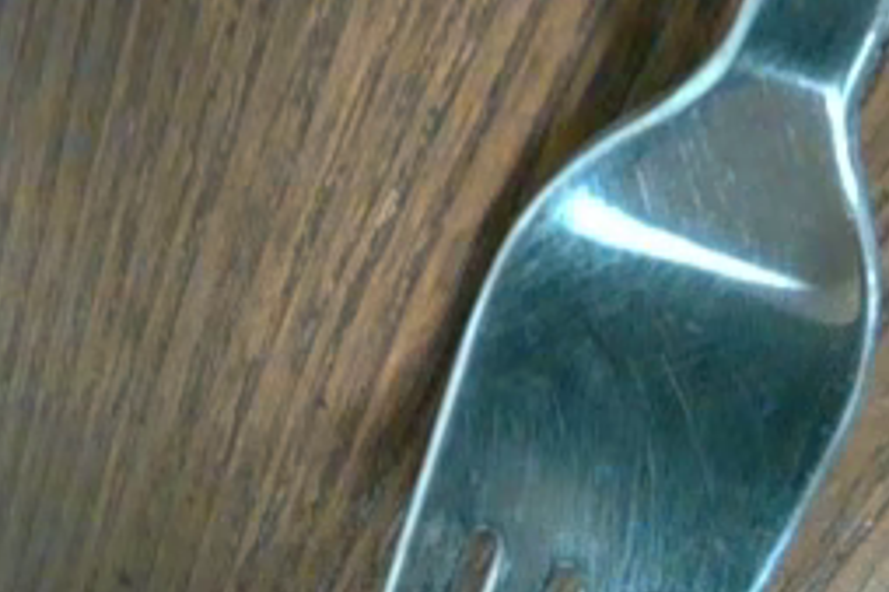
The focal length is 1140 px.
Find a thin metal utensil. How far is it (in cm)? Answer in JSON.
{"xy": [663, 355], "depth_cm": 7.5}
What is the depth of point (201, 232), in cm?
8.6
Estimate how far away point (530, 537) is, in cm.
8.5
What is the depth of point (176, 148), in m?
0.084
